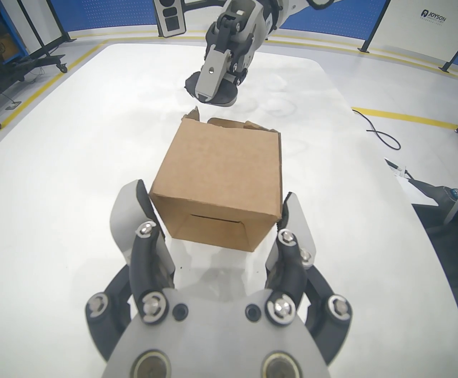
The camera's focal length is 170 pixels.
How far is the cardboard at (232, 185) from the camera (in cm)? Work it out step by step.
True span ≈ 7.8 cm
Endpoints: (160, 166), (282, 198)
Apparent span = √((282 - 160)² + (198 - 166)²) = 126 px
Distance from the camera = focal length · true span / apparent span = 170 · 7.8 / 126 = 10.5 cm
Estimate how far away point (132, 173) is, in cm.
20.9
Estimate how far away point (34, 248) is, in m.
0.153
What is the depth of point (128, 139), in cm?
24.4
